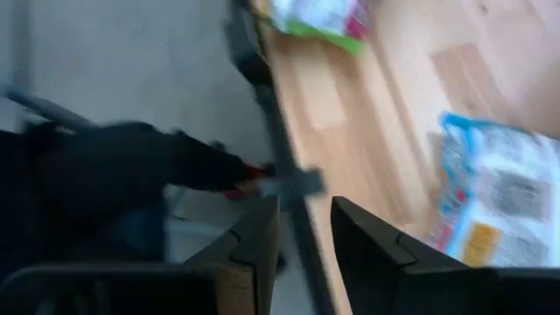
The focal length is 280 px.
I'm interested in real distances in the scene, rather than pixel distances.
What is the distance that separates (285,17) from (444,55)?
0.147m

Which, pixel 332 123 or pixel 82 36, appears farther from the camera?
pixel 82 36

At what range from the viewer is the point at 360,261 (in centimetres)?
7.7

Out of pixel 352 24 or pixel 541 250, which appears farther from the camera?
pixel 352 24

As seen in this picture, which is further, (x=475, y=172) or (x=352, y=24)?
(x=352, y=24)

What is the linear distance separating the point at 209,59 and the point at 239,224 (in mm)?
1385

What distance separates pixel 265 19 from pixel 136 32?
1.524m

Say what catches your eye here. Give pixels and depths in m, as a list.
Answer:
- silver-blue packet [499,201]: 0.176 m

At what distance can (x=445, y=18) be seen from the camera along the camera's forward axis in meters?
0.258

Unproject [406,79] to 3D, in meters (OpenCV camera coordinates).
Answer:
(0.115, -0.072, 0.257)

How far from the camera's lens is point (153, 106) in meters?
1.366

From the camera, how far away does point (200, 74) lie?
1.329 m

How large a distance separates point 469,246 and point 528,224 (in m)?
0.033

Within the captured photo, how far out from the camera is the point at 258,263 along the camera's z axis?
2.43 inches

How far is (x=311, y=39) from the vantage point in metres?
0.288

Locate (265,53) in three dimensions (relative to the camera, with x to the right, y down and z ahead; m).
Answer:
(-0.016, -0.110, 0.297)

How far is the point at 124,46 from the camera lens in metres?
1.486

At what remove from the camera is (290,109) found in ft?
0.916
